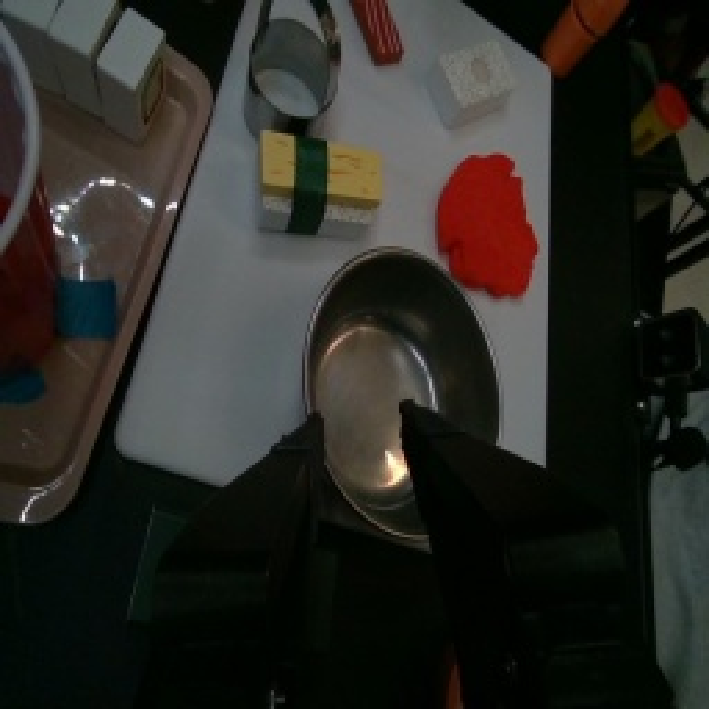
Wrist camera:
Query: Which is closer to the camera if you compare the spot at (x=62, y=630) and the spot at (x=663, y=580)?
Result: The spot at (x=62, y=630)
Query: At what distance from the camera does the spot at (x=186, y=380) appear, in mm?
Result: Approximately 234 mm
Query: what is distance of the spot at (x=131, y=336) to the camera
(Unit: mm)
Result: Approximately 220 mm
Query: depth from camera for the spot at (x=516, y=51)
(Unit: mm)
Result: Approximately 398 mm
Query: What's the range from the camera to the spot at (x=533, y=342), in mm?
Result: Approximately 330 mm
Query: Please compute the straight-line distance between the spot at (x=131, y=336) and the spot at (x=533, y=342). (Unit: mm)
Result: Approximately 272 mm
